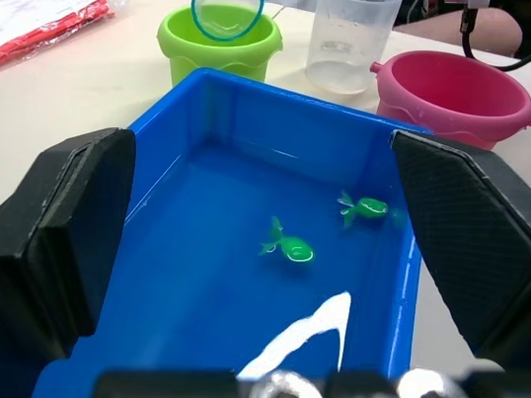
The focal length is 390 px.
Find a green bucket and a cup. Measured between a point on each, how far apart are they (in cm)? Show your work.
Green bucket: at (244, 56), depth ≈ 30.5 cm
Cup: at (355, 17), depth ≈ 35.3 cm
Difference in the image plane ≈ 11.5 cm
Depth difference = 35.3 - 30.5 = 4.8 cm
Straight-line distance = √(difference in the image plane² + depth difference²) = √(11.5² + 4.8²) = 12.5 cm
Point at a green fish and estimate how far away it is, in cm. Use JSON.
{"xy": [296, 250], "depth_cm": 24.7}
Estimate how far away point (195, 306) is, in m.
0.225
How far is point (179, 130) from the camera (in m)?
0.288
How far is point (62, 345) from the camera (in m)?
0.065
